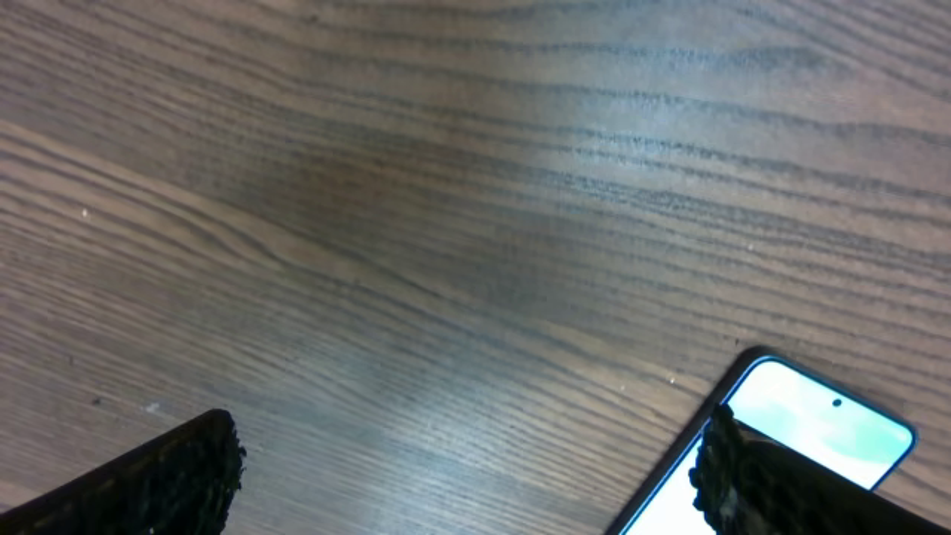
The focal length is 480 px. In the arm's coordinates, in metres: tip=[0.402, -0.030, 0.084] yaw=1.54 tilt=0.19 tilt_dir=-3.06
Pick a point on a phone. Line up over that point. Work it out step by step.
Phone: pixel (818, 418)
Spot straight below the gripper: (480, 295)
Offset right in the image ≈ 0.129 m
Offset up in the image ≈ -0.045 m
Image right, in the arm's axes = (cos(yaw), sin(yaw)) = (cos(1.54), sin(1.54)) = (0.031, 1.000)
Image up, in the arm's axes = (-sin(yaw), cos(yaw)) = (-1.000, 0.031)
Move = offset right · image right + offset up · image up = 0.129 · (0.031, 1.000) + (-0.045) · (-1.000, 0.031) = (0.049, 0.128) m
New position = tip + move = (0.402, -0.030) + (0.049, 0.128) = (0.451, 0.098) m
Length of the move = √(0.049² + 0.128²) = 0.137 m
Already lined up (within 0.02 m)? 0.137 ≥ 0.02, so no
